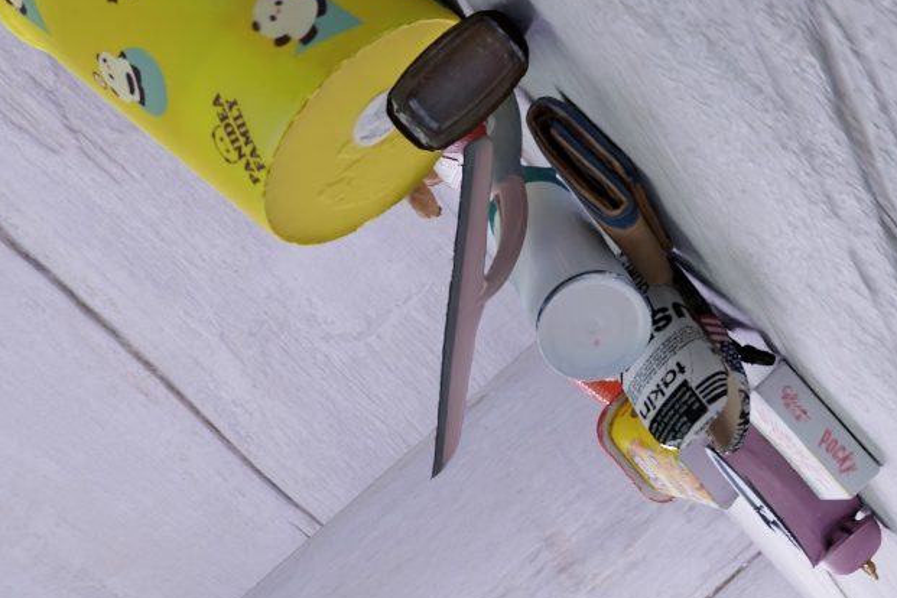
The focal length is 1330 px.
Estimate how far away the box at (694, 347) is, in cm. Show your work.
Edges: (645, 291), (743, 437)
Real size parallel to the image plane: about 10.9 cm
Size in pixels = sqrt((743 - 645)^2 + (437 - 291)^2) = 176 px
Depth = focal length * real size / size in pixels = 1330 * 10.9 / 176 = 82.4 cm
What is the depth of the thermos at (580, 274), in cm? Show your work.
Edges: (524, 170), (651, 337)
Real size parallel to the image plane: about 13.3 cm
Size in pixels = sqrt((651 - 524)^2 + (337 - 170)^2) = 210 px
Depth = focal length * real size / size in pixels = 1330 * 13.3 / 210 = 84.2 cm
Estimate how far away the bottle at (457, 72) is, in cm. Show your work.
Edges: (515, 22), (403, 136)
Real size parallel to the image plane: about 8.6 cm
Size in pixels = sqrt((515 - 403)^2 + (136 - 22)^2) = 160 px
Depth = focal length * real size / size in pixels = 1330 * 8.6 / 160 = 71.5 cm
